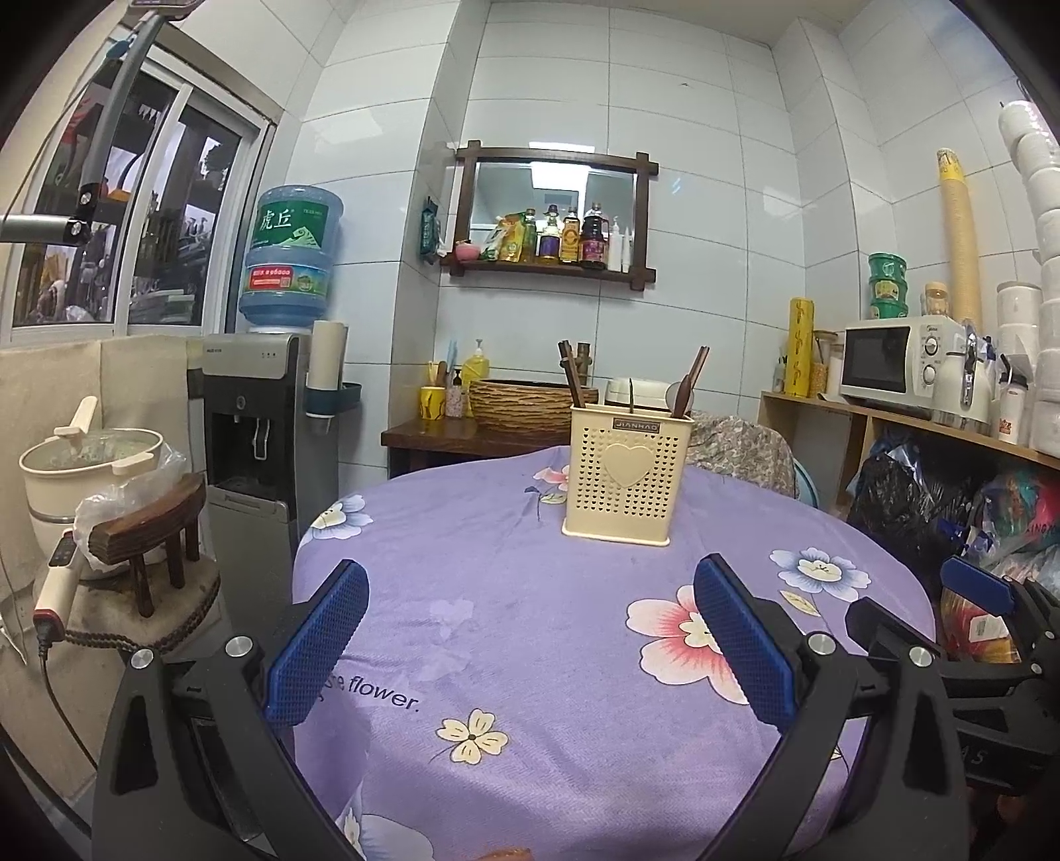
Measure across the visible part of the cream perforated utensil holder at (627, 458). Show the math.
Actual size: about 12.8 cm
Opposite edges: (570, 469), (680, 481)
Size in the image = sqrt((680 - 570)^2 + (481 - 469)^2) = 111 px
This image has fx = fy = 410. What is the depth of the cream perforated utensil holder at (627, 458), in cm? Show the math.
Depth = focal length * actual size / size in the image = 410 * 12.8 / 111 = 47.3 cm
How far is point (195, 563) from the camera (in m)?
0.437
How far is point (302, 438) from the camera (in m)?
0.898
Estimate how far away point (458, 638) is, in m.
0.271
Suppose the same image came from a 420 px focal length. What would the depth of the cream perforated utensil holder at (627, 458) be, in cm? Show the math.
Depth = focal length * actual size / size in the image = 420 * 12.8 / 111 = 48.4 cm
